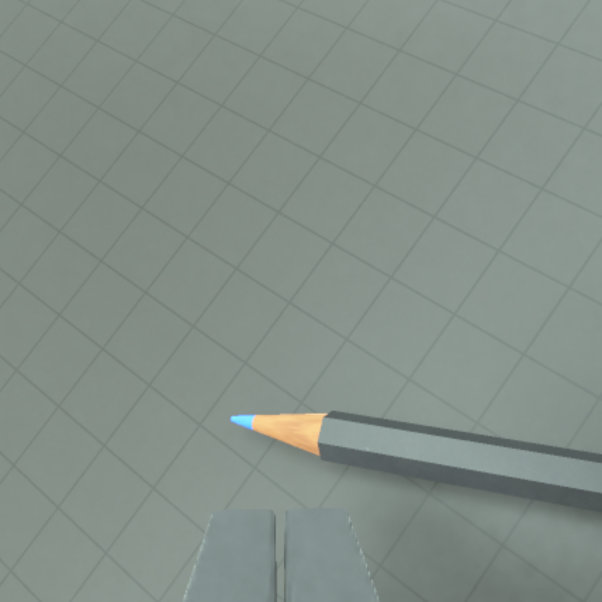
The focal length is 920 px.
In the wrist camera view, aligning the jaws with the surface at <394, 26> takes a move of 2.9 cm right and 6.9 cm up.
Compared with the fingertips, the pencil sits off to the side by 5.4 cm right.
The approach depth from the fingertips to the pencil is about 4.5 cm.
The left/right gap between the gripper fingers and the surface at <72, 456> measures 4.6 cm left.
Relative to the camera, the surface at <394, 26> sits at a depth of 22.3 cm.
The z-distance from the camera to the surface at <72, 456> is 20.5 cm.
